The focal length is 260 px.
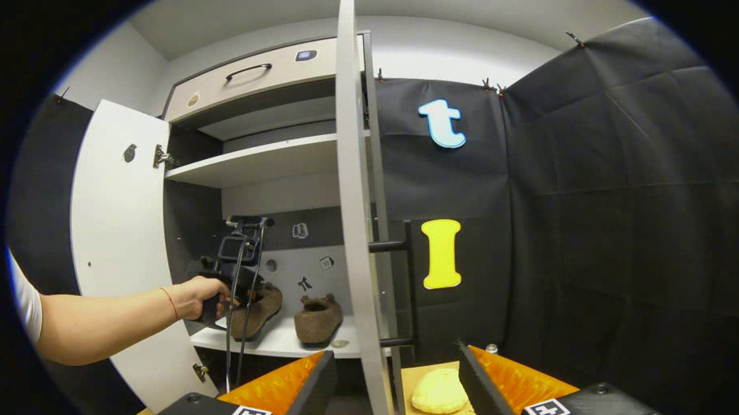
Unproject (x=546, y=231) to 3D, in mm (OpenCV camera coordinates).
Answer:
(679, 84, 823)

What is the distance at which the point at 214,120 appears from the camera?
538mm

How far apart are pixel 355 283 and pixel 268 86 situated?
49.5 centimetres

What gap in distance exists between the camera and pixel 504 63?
3.908 feet

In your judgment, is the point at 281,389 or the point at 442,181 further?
the point at 442,181

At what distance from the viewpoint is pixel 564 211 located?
724 millimetres

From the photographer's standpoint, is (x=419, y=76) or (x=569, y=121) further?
(x=419, y=76)

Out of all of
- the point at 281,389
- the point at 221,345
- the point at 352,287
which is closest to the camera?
the point at 281,389

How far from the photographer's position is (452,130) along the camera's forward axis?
3.567 feet

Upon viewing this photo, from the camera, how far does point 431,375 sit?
59.9 cm

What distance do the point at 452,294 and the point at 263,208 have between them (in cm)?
84.8

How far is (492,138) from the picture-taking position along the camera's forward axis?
1.097m

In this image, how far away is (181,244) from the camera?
520 mm

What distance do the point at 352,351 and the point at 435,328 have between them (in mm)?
719

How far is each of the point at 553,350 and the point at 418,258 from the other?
28.65 inches

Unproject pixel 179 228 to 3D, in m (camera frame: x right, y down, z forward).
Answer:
(-0.482, 0.039, 0.524)

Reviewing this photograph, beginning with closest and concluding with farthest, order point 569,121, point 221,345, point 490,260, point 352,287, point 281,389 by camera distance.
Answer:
point 281,389
point 352,287
point 221,345
point 569,121
point 490,260

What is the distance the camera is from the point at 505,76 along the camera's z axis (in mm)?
1176

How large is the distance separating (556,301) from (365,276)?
94.3cm

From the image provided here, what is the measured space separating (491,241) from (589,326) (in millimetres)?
603

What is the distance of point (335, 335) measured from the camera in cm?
50.1

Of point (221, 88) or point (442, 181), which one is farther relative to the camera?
point (442, 181)

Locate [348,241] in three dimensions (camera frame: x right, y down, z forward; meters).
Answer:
(-0.015, 0.027, 0.177)
